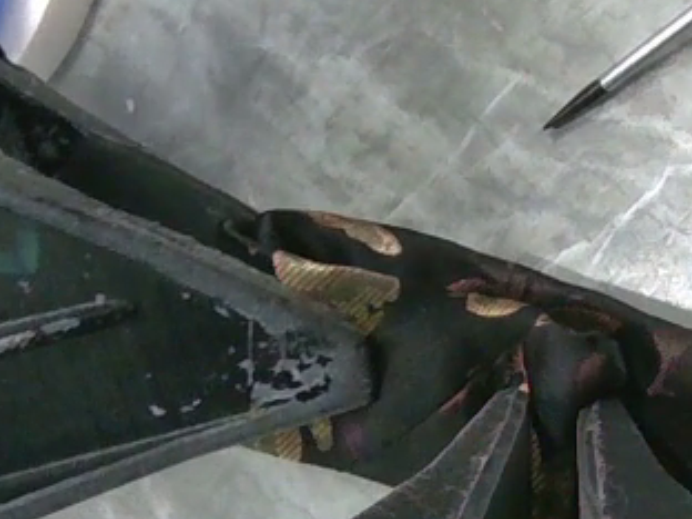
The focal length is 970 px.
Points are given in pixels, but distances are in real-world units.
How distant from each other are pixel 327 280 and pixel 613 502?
8.5 centimetres

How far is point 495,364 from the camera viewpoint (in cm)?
15.0

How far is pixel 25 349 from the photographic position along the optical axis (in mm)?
148

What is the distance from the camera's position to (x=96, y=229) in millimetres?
143

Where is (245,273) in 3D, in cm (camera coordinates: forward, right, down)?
(14.8, -1.4, 0.2)

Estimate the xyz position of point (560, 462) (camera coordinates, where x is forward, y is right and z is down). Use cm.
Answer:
(13.8, 3.1, 3.0)

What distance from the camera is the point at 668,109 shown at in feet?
0.474

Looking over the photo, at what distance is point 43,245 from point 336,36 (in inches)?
2.96

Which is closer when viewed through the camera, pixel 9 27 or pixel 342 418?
pixel 342 418

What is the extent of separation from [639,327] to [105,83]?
154 millimetres

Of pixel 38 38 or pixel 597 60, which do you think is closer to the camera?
pixel 597 60

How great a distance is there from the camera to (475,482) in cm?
10.2

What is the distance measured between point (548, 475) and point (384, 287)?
0.045 m

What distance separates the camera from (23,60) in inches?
10.07

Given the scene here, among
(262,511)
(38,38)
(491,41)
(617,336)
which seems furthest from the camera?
(38,38)

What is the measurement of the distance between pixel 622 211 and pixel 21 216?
0.282 feet

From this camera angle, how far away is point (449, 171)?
0.175 m

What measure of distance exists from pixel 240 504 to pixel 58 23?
12.1 cm

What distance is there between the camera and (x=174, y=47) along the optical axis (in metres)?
0.230

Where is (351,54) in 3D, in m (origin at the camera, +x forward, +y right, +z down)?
(0.192, 0.002, -0.039)

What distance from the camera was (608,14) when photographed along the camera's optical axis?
152mm

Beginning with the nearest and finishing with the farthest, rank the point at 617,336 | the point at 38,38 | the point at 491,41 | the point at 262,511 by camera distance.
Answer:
the point at 617,336 → the point at 491,41 → the point at 262,511 → the point at 38,38

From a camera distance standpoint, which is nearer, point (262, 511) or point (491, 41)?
point (491, 41)
